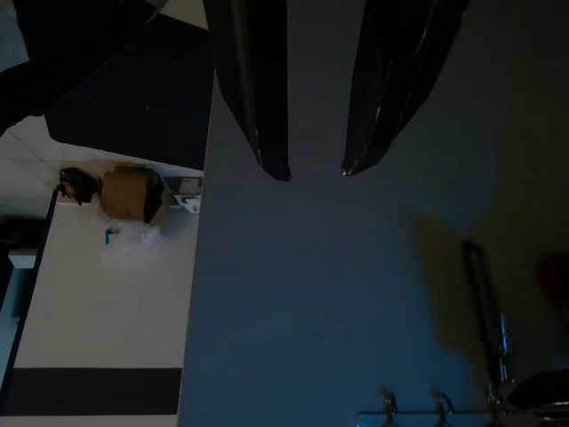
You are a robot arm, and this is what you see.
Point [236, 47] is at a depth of 2.7 in.
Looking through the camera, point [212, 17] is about 2.7 in away.
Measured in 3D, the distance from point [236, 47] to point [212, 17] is 0.3 in.
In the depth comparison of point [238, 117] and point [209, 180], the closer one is point [238, 117].
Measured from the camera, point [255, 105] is 3.1 in away.
